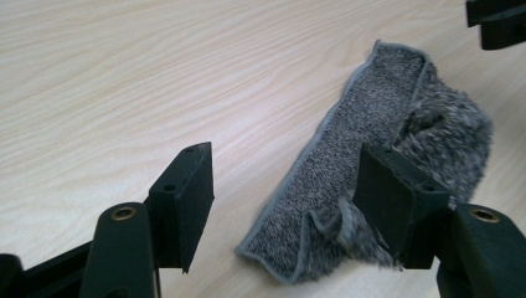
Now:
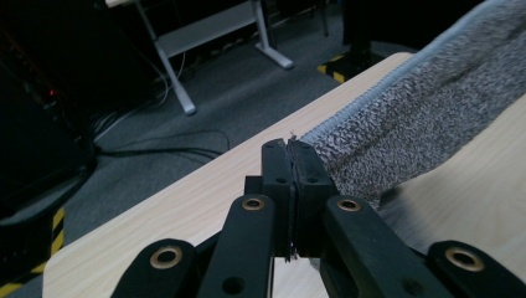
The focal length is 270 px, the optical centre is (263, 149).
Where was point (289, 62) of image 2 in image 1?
out of view
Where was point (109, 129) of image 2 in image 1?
out of view
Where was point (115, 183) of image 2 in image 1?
out of view
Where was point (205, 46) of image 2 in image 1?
out of view
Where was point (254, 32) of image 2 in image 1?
out of view
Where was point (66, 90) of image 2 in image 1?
out of view
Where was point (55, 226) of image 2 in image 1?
out of view
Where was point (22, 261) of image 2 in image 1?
out of view
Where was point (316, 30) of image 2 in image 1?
out of view
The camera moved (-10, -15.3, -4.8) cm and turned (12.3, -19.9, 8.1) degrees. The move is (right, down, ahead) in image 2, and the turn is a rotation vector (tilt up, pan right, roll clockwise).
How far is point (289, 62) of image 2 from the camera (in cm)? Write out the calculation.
Match in image 1: out of view, so can't triangulate
Depth by eye ≈ 194.2 cm
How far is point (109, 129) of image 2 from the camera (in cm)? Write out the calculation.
Match in image 1: out of view, so can't triangulate
Depth by eye ≈ 189.3 cm
